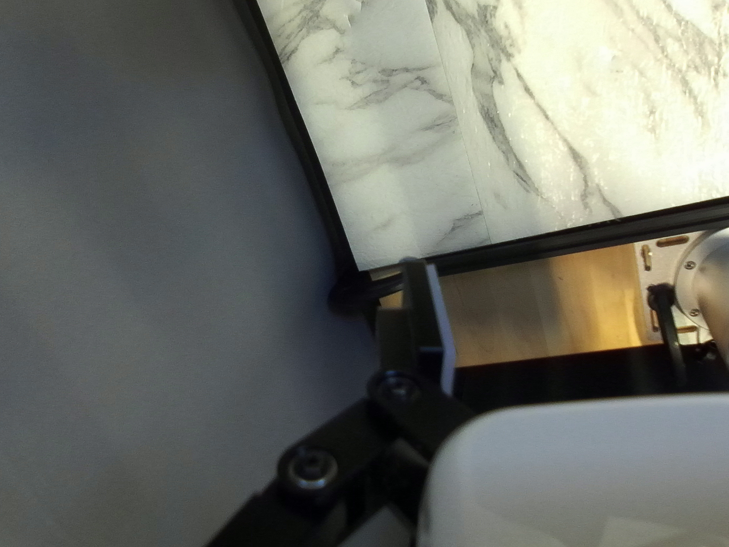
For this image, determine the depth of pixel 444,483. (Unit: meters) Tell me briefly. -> The estimated depth of pixel 444,483 from the camera is 0.070 m.
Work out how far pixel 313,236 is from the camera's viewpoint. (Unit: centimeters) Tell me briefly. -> Seen from the camera, pixel 313,236 lies at a depth of 62.7 cm.
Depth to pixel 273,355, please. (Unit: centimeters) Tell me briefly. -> From the viewpoint of this photo, pixel 273,355 is 51.1 cm away.
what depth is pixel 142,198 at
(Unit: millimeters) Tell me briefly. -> The range from the camera to pixel 142,198 is 395 mm.
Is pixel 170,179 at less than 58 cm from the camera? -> yes
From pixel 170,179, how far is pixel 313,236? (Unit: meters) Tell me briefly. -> A straight line from pixel 170,179 to pixel 313,236 would be 0.224 m long.
